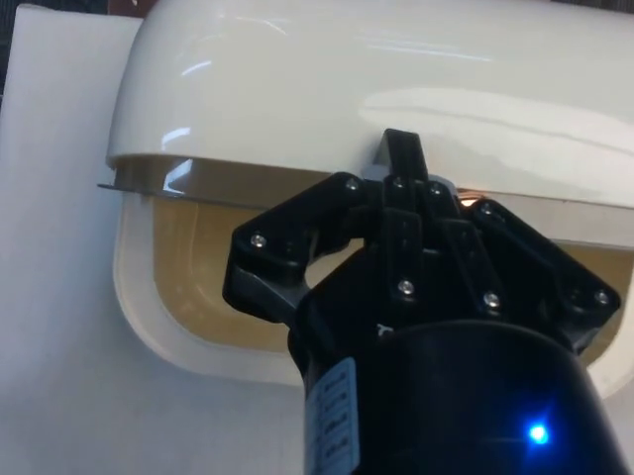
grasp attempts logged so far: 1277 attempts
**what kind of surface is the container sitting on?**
it's sitting on a plain white surface.

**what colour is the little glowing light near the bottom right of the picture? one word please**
blue

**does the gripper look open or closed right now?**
mostly closed

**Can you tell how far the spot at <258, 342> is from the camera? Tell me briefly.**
From where the picture was taken, the spot at <258, 342> is about 41.3cm away.

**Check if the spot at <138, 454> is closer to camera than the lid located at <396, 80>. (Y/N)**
N.

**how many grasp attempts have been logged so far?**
1277 grasp attempts have been logged so far.

